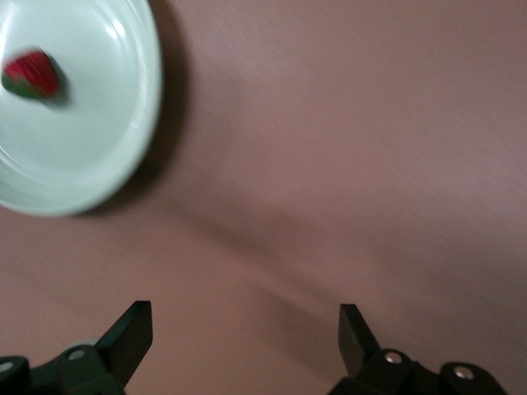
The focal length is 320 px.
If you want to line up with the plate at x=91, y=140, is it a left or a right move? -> left
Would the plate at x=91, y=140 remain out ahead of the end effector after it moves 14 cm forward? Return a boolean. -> false
